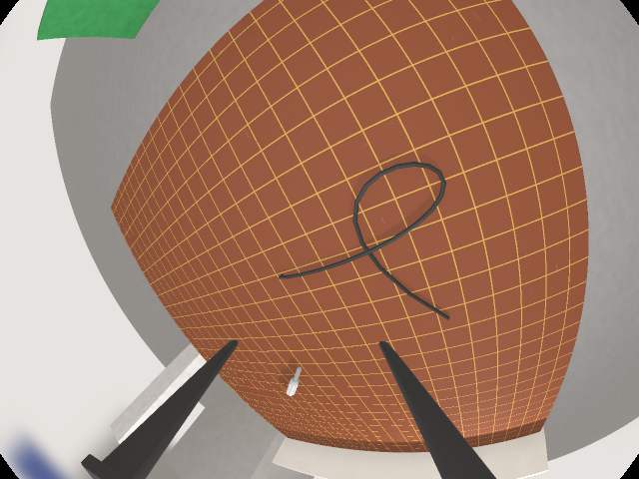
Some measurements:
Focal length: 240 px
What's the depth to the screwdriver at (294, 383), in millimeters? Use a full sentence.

The distance between the camera and the screwdriver at (294, 383) comes out to 390 mm.

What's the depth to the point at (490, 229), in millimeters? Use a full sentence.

The distance between the camera and the point at (490, 229) comes out to 187 mm.

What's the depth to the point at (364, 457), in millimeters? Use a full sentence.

The distance between the camera and the point at (364, 457) comes out to 478 mm.

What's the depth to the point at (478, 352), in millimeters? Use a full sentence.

The distance between the camera and the point at (478, 352) comes out to 243 mm.

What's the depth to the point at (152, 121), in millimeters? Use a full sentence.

The distance between the camera and the point at (152, 121) comes out to 1075 mm.

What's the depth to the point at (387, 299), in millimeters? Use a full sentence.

The distance between the camera and the point at (387, 299) comes out to 260 mm.

